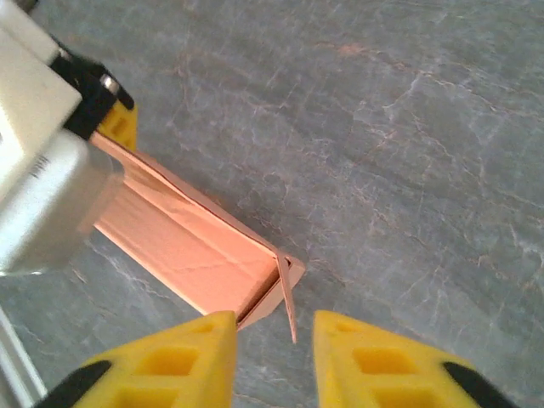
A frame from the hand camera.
> distance gripper fingertips→the box seen at (214, 263)?
It measures 6.0 cm.
